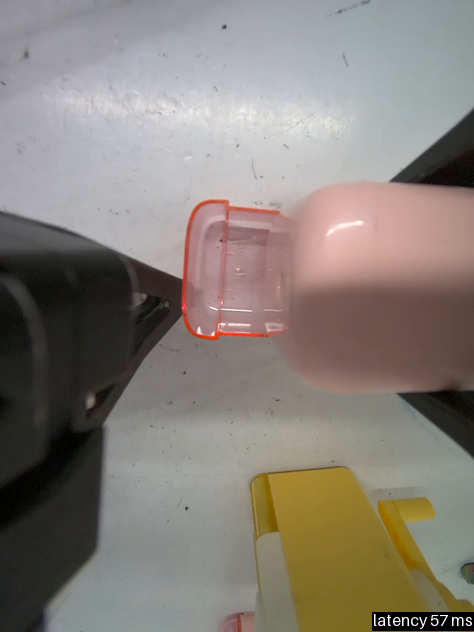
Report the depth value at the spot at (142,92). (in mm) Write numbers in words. one hundred twelve millimetres
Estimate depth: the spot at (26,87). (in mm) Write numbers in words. one hundred nine millimetres
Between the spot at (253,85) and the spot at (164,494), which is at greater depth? the spot at (164,494)
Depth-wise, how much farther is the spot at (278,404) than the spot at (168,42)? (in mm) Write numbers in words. forty-six millimetres
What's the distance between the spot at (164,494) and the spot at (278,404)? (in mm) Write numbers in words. eighty-five millimetres
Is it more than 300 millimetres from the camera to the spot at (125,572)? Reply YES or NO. NO
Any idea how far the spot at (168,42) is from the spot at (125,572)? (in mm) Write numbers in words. two hundred ninety-one millimetres
